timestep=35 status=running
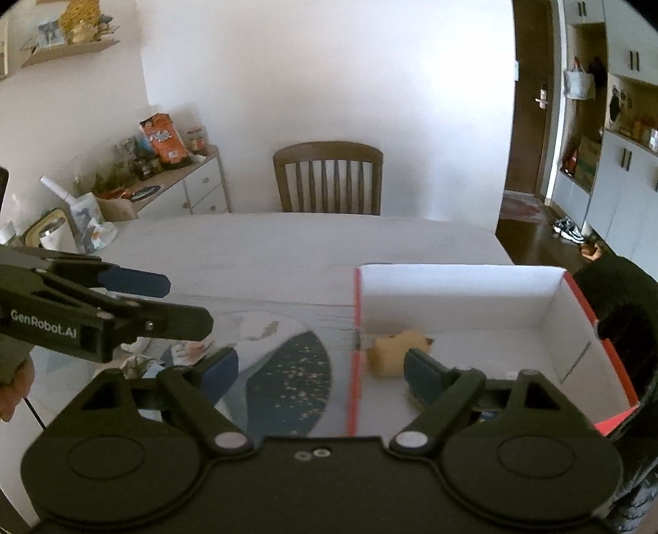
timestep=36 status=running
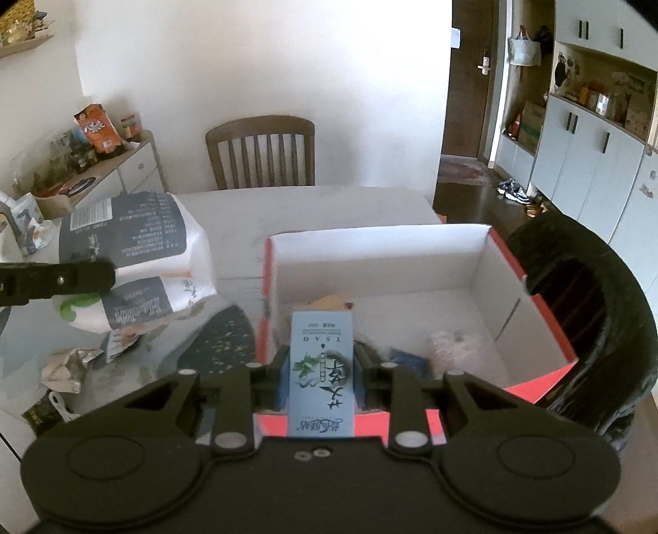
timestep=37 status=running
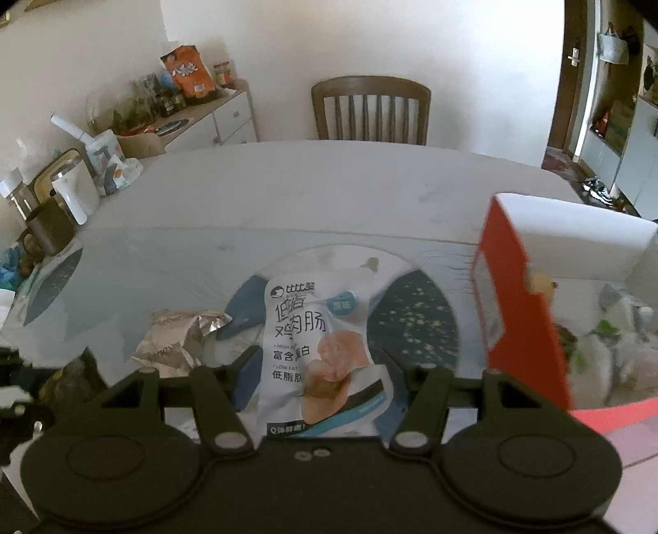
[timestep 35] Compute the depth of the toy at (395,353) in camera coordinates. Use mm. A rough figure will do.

319 mm

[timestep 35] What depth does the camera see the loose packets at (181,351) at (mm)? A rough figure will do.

381 mm

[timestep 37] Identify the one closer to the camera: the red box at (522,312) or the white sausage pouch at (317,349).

the white sausage pouch

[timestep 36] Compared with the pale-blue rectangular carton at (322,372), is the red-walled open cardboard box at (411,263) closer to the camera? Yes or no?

no

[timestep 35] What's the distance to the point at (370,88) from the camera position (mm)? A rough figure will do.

1004 mm

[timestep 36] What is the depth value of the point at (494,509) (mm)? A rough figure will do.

32 mm

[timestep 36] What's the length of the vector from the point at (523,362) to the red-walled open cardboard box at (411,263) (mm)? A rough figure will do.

185 mm

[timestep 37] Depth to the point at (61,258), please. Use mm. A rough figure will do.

445 mm

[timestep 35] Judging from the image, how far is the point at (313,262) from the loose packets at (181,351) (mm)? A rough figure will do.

271 mm

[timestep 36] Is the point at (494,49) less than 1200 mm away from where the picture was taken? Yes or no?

no

